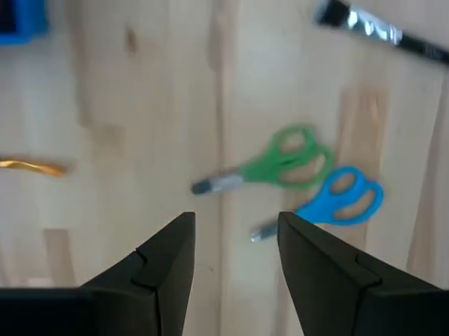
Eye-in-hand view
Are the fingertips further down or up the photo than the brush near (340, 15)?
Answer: Down.
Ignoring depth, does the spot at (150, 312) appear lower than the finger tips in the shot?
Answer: Yes.
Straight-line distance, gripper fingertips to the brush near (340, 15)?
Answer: 205 mm.
